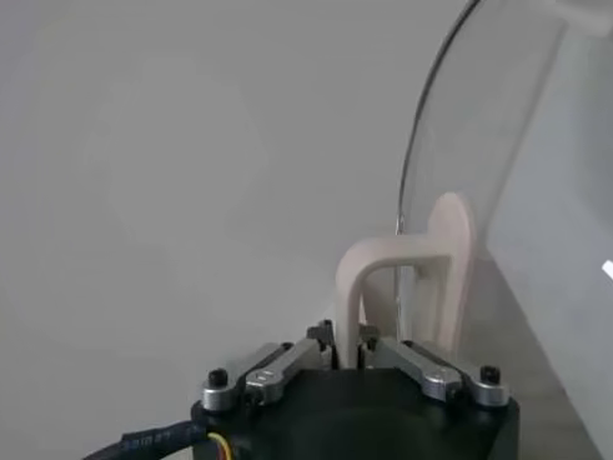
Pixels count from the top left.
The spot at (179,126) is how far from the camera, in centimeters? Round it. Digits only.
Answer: 55
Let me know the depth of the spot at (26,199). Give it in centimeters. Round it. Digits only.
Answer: 60
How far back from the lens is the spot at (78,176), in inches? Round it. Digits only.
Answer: 23
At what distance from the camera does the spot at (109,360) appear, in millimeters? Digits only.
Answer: 777
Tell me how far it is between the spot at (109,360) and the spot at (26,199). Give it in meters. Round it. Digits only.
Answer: 0.34
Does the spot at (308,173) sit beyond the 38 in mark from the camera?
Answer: No.
